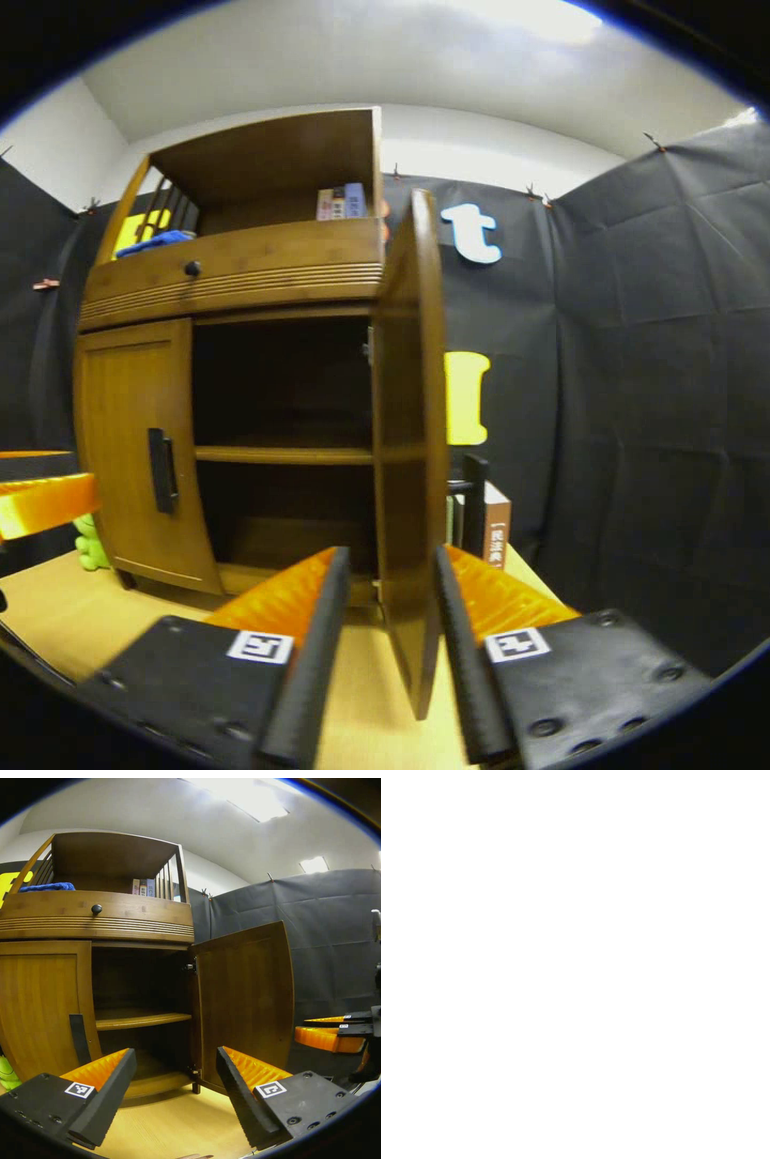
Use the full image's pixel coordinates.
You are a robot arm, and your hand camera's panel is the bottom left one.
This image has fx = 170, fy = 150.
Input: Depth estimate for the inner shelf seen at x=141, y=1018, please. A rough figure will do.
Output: Around 44 cm.
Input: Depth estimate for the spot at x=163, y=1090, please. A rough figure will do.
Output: Around 41 cm.
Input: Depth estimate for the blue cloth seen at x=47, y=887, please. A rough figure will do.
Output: Around 30 cm.
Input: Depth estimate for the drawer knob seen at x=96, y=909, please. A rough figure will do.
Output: Around 34 cm.
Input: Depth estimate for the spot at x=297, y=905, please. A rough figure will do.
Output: Around 92 cm.
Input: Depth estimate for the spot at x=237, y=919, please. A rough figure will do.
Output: Around 125 cm.
